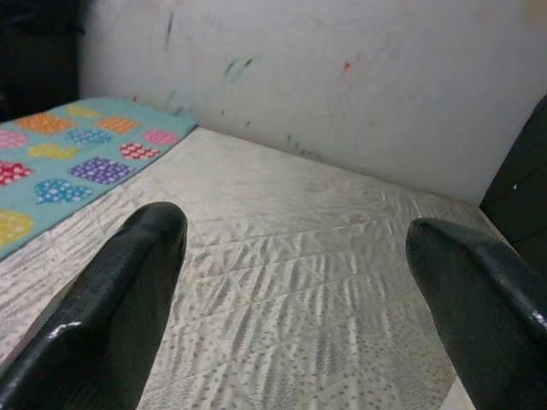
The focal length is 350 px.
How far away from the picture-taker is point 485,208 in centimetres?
131.1

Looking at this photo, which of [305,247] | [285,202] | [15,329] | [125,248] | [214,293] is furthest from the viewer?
[285,202]

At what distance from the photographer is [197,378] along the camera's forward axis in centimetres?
48.3

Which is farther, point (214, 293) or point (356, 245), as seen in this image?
point (356, 245)

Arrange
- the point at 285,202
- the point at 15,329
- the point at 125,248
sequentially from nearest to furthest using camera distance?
the point at 125,248 → the point at 15,329 → the point at 285,202

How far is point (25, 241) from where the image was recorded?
63.6 centimetres

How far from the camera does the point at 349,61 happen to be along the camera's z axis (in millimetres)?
1266

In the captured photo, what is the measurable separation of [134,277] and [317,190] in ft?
3.607

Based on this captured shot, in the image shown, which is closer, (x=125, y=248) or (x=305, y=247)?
(x=125, y=248)

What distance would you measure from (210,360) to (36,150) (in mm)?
782

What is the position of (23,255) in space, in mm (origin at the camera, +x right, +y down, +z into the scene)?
(-441, 90, 605)

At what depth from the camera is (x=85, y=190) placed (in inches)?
32.56

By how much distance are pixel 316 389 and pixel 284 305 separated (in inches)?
6.57

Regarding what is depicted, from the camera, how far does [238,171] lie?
1.135 m

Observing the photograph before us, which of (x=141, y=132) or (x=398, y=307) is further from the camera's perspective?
(x=141, y=132)

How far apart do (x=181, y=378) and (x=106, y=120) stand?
102.4cm

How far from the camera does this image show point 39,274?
0.577m

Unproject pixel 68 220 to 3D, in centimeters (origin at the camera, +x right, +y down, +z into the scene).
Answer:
(-43.0, 3.5, 71.6)

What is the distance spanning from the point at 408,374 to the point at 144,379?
0.610 meters

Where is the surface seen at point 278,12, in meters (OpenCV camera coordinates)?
(0.001, -0.682, 1.243)

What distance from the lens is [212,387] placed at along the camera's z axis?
0.477m

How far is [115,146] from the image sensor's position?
1.065 m

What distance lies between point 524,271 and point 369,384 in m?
0.556
